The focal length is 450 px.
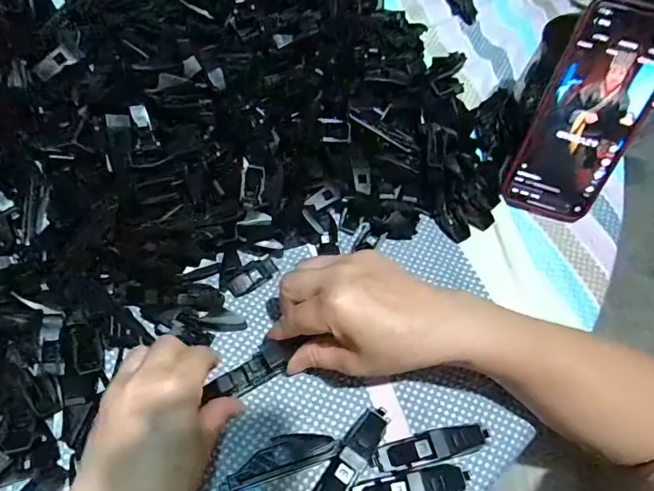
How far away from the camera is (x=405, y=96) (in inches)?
16.77

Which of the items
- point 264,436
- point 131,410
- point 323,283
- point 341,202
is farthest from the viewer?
point 341,202

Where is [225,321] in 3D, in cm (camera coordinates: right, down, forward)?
(-7.7, 5.8, 33.2)

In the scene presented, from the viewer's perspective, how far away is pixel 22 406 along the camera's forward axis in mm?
276

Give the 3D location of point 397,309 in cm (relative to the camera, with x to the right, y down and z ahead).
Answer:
(4.0, 3.8, 26.4)

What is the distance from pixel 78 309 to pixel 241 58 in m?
0.250

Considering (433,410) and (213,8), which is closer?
(433,410)

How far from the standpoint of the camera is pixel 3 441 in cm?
26.6

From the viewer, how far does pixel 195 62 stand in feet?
1.281

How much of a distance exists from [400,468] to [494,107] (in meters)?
0.352

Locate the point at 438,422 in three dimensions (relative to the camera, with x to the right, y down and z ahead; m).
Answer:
(0.078, 0.124, 0.314)

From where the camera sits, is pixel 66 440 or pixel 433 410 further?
pixel 433 410

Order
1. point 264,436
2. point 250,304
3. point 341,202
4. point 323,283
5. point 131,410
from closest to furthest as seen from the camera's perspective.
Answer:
point 131,410 → point 323,283 → point 264,436 → point 250,304 → point 341,202

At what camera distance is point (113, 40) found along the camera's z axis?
0.384 metres

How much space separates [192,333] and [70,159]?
0.544ft

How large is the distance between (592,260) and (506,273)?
0.079m

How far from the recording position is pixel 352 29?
1.444 ft

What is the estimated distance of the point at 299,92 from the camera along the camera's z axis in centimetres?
40.8

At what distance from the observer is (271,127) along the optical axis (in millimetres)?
391

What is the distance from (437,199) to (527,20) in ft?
1.018

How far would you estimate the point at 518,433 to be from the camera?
316 millimetres

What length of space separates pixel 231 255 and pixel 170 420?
0.492 ft

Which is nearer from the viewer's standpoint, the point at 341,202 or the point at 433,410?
the point at 433,410
